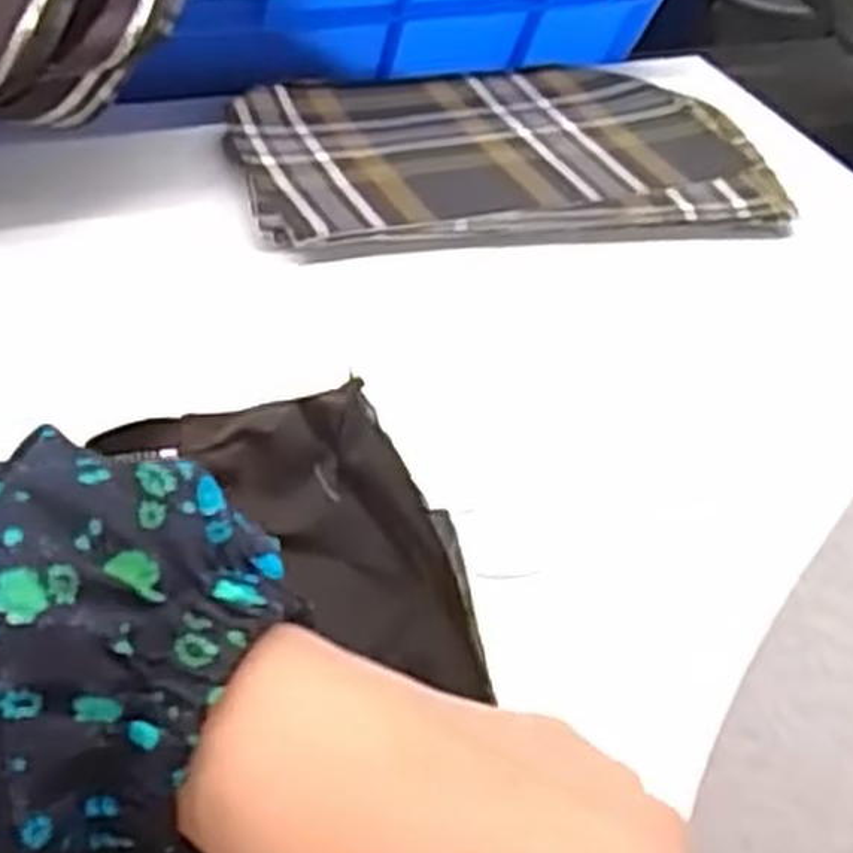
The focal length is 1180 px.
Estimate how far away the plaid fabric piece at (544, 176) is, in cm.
61.8
